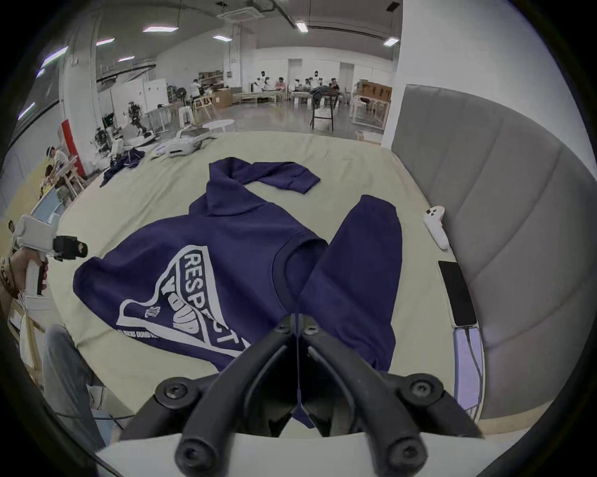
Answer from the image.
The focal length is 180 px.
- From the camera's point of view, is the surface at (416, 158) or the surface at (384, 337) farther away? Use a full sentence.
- Between the surface at (384, 337) and the surface at (416, 158), the one lying at greater depth is the surface at (416, 158).
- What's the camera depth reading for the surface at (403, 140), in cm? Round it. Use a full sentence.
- Seen from the camera, the surface at (403, 140) lies at a depth of 63 cm.
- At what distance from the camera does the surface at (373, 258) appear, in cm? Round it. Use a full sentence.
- The depth of the surface at (373, 258) is 30 cm.
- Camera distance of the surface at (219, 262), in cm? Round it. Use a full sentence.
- The camera sees the surface at (219, 262) at a depth of 26 cm.
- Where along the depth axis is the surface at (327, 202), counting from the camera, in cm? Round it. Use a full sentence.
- Relative to the camera, the surface at (327, 202) sits at a depth of 42 cm.
